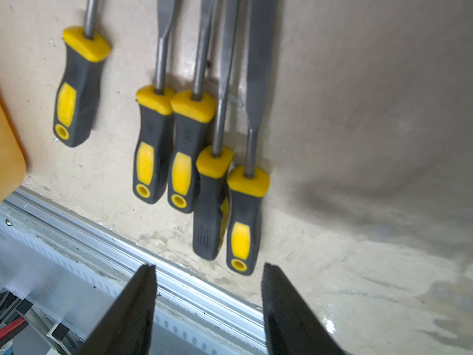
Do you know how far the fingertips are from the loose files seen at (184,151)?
2.0 inches
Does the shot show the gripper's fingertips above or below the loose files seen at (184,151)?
below
